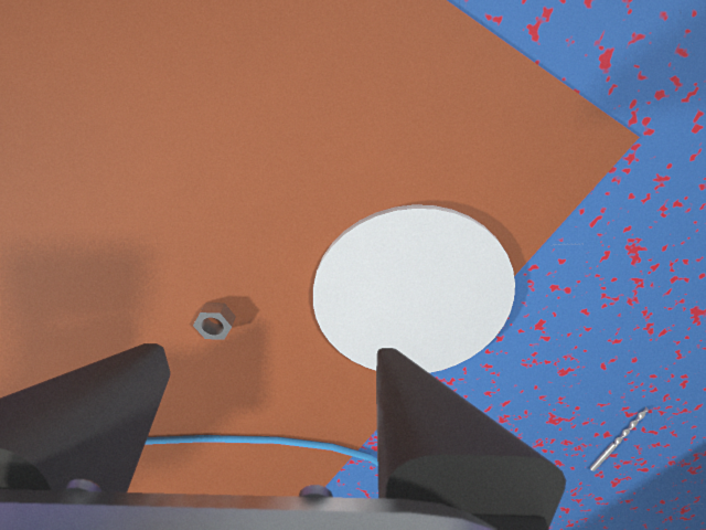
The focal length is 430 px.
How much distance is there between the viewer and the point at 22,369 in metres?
0.233

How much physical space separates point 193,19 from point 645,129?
6.77 inches

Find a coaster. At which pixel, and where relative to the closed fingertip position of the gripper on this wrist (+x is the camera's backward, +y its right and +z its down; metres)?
(414, 287), offset (-0.085, 0.050, -0.015)

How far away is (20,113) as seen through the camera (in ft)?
0.542

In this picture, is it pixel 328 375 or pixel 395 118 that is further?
pixel 328 375

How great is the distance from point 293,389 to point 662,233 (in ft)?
0.635

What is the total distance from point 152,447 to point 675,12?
32.8cm

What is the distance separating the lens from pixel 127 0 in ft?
0.479

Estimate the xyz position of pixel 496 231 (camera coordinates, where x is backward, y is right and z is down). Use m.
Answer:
(-0.188, 0.063, -0.015)

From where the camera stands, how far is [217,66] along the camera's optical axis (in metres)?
0.156

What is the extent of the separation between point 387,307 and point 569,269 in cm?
8.5

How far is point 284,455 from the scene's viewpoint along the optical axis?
0.268 m

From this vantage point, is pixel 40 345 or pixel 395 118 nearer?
pixel 395 118

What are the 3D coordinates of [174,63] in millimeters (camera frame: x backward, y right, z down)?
(-156, -64, -73)

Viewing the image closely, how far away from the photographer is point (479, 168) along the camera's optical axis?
0.174 meters

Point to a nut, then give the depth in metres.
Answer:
[212,327], 0.213 metres

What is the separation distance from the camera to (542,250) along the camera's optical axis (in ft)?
0.634

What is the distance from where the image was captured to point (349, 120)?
165 millimetres

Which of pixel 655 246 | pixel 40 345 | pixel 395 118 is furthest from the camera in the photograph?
pixel 40 345
